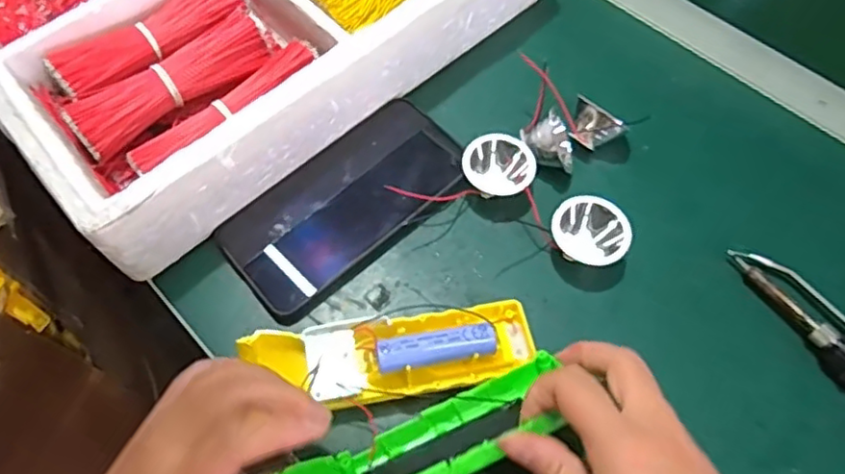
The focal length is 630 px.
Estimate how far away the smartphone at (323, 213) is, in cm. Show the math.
Edges: (247, 285), (444, 133)
True size across the view: about 16.7 cm
Apparent size = sqrt((444 - 247)^2 + (285 - 133)^2) = 249 px
Distance from the camera = focal length * true size / apparent size = 630 * 16.7 / 249 = 42.3 cm
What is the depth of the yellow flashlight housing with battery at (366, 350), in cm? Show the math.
Edges: (241, 359), (528, 322)
True size across the view: about 16.3 cm
Apparent size = sqrt((528 - 241)^2 + (359 - 322)^2) = 289 px
Distance from the camera = focal length * true size / apparent size = 630 * 16.3 / 289 = 35.5 cm
